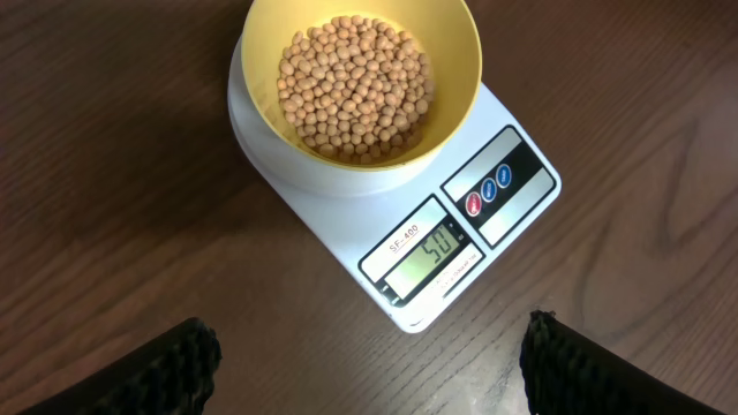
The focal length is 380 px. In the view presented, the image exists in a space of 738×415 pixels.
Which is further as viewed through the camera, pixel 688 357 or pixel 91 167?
pixel 688 357

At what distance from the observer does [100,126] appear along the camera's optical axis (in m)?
0.25

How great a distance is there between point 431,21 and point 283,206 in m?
0.15

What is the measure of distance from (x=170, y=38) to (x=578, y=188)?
315mm

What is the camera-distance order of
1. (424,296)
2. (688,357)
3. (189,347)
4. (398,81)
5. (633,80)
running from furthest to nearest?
(633,80), (688,357), (424,296), (398,81), (189,347)

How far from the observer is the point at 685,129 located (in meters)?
0.29

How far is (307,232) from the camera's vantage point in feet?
0.84

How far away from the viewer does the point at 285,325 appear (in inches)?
9.71

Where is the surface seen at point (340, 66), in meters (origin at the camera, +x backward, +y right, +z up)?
(-0.216, -0.018, 0.082)

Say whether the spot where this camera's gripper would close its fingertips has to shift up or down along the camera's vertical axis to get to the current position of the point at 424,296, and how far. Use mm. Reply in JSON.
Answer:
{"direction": "down", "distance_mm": 23}

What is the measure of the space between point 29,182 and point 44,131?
3.5cm

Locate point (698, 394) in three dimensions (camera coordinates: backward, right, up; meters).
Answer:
(-0.269, 0.236, -0.135)

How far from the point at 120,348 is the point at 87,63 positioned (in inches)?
7.59

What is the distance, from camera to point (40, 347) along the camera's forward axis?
0.757 feet

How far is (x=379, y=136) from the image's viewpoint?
0.699ft

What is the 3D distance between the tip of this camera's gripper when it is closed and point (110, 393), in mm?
55

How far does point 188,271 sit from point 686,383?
14.16 inches

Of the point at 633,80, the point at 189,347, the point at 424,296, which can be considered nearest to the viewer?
the point at 189,347

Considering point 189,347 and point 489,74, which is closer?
point 189,347

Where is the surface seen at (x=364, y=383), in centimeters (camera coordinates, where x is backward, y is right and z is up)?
(-24.7, -0.5, -11.5)

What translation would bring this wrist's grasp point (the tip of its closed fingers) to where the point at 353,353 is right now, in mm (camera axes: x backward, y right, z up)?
(-153, -11, -62)

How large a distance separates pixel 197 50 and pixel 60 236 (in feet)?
0.51

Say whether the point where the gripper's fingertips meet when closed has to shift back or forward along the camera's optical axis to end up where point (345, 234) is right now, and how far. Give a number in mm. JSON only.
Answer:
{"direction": "forward", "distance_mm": 139}

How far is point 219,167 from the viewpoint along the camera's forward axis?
0.836 feet

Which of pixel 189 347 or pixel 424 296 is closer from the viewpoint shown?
pixel 189 347

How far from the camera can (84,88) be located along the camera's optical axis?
25.3 cm

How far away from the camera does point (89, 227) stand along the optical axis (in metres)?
0.24
